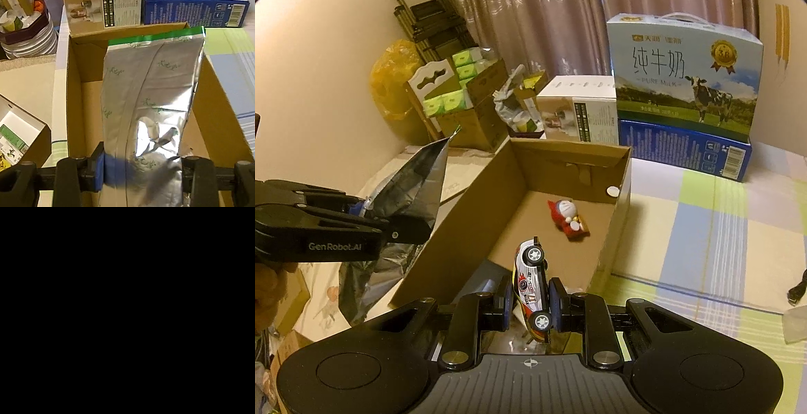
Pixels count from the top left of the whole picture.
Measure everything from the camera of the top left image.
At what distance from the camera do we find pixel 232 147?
0.985 ft

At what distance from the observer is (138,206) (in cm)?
11.4

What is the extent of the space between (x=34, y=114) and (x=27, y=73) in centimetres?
20.8

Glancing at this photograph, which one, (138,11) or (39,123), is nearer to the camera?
(138,11)

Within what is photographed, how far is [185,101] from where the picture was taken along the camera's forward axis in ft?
0.378

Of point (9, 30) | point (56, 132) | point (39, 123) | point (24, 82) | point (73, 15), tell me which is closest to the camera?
point (56, 132)

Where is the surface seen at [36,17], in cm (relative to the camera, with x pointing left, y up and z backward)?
(44.4, 40.8, -101.6)

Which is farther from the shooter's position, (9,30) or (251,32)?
(9,30)

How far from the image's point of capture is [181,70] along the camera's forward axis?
0.378 ft

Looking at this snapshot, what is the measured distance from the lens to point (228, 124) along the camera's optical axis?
0.997 ft

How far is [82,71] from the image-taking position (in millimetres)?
456

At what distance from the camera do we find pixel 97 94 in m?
0.470

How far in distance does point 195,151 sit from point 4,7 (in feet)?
3.441

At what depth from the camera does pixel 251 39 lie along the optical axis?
563mm

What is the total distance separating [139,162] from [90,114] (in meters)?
0.335

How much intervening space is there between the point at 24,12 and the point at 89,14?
0.630m

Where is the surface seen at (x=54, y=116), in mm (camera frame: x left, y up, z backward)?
(143, -27, -440)
